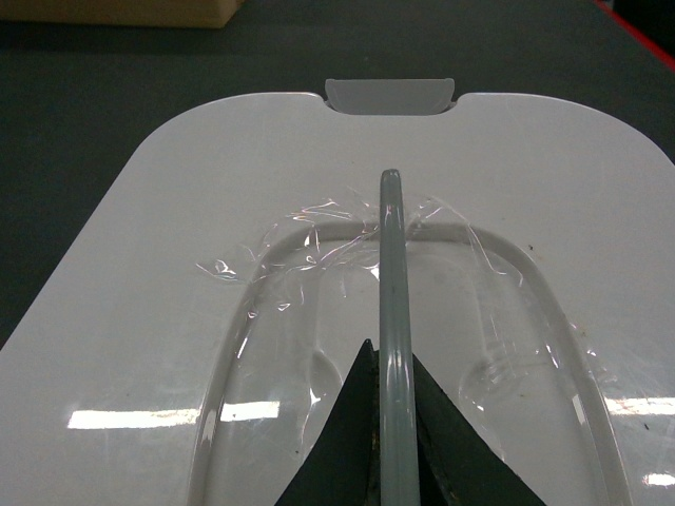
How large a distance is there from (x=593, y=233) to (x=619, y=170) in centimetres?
4.3

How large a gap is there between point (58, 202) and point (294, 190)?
39.8 cm

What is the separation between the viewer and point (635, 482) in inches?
3.80

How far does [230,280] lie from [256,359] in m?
0.030

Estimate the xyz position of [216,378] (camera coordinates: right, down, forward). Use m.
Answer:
(-0.034, 0.031, 0.114)

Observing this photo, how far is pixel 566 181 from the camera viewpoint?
166 mm

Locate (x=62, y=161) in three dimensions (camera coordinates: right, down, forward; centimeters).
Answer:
(-33.6, -12.2, 50.7)

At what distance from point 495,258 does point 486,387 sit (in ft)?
0.154

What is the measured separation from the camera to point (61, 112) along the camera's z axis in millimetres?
592

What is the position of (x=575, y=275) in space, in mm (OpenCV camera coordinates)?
(74, 4, 137)

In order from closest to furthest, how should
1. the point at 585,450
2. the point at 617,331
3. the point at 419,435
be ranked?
the point at 419,435
the point at 585,450
the point at 617,331

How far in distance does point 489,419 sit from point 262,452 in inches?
2.25

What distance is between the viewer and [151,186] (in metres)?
0.171

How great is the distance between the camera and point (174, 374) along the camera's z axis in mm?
115

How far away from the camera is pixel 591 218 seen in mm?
153

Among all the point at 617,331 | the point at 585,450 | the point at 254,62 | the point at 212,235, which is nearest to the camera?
the point at 585,450

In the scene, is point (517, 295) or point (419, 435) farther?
point (517, 295)

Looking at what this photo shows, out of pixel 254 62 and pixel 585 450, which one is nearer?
pixel 585 450

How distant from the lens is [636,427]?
0.341ft

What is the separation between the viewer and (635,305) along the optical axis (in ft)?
0.422

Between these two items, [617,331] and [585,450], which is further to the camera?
[617,331]

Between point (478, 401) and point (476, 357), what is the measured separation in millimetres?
12

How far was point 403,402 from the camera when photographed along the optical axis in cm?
7.2
